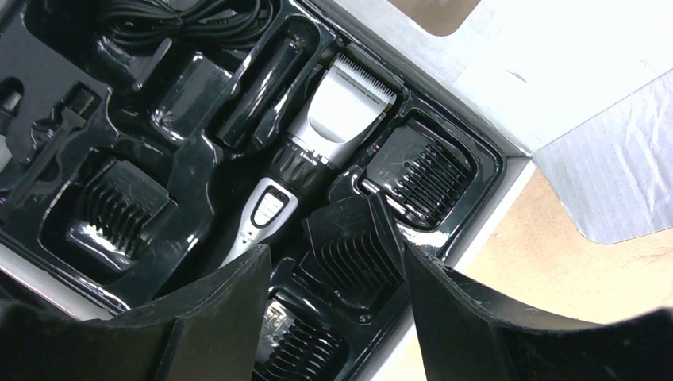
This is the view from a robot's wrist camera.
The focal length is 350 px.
The horizontal offset in the image from the tool tip to the black comb attachment near x=351, y=229 is 7 mm right.
In the pointing direction, the distance still to close between the jaws and the black comb attachment near x=351, y=229 is 30 mm.
